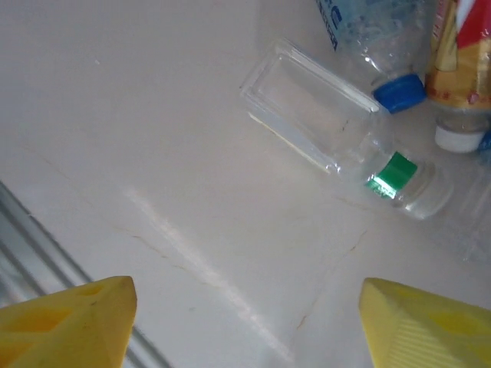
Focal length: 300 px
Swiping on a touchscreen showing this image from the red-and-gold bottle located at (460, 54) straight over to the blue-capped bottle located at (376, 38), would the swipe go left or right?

left

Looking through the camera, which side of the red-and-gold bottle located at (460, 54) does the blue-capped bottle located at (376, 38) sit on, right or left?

left

